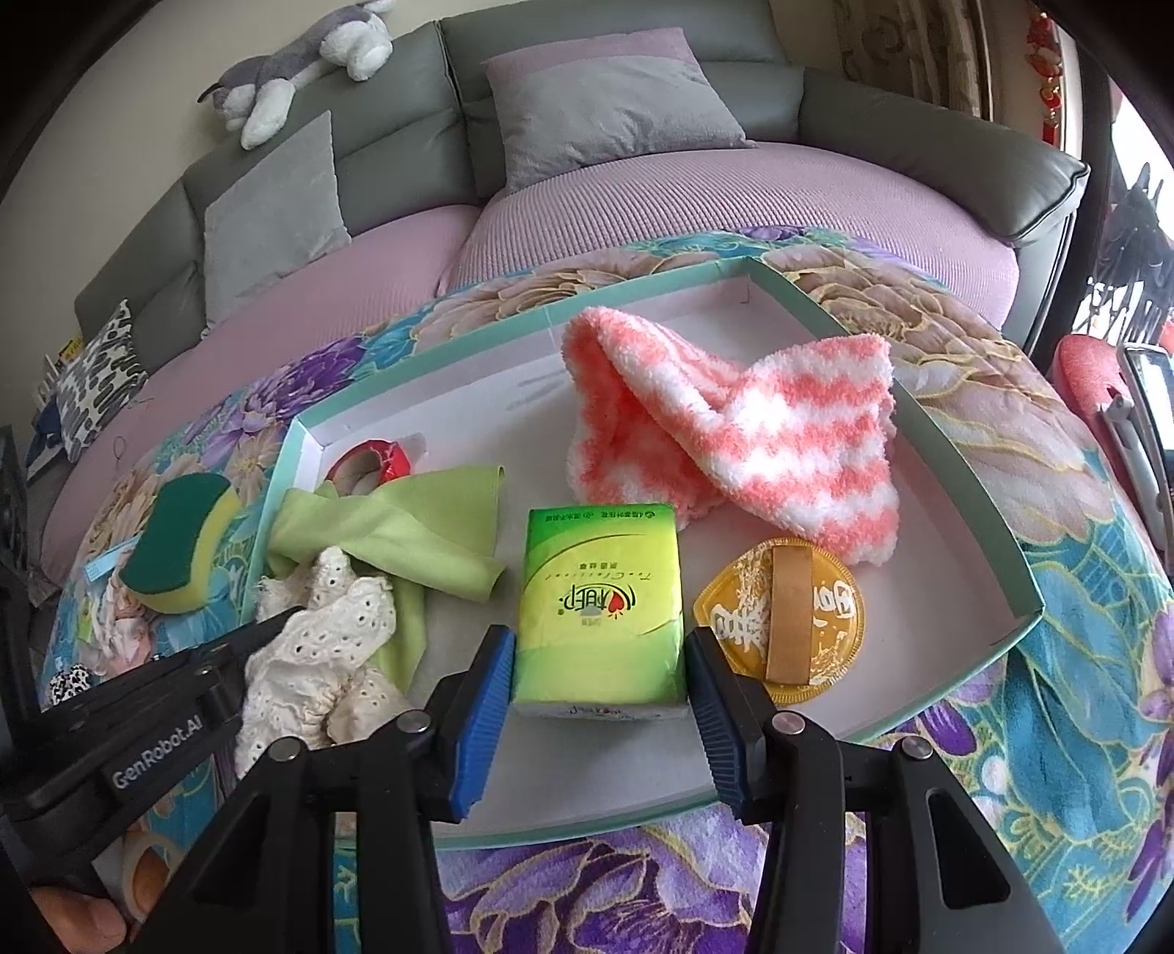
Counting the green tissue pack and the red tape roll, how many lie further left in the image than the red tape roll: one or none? None.
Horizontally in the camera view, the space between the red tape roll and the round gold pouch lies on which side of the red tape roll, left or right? Right.
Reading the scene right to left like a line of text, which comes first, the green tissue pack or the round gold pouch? The round gold pouch.
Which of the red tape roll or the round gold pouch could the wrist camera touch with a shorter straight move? The round gold pouch.
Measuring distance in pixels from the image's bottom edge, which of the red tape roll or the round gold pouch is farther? The red tape roll.
